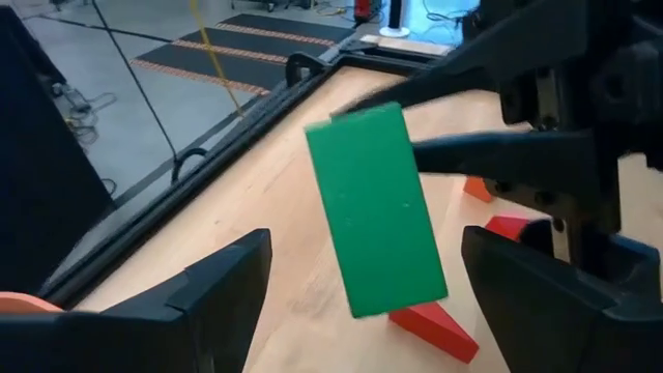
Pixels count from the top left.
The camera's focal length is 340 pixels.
> After rotating the image 180 degrees, would the tall red block near <422, 319> be shown lower than the green block near <369, 185>?
No.
> If a banner gradually covered the image from the top down, which of the tall red block near <422, 319> or the green block near <369, 185> would be hidden first?
The green block.
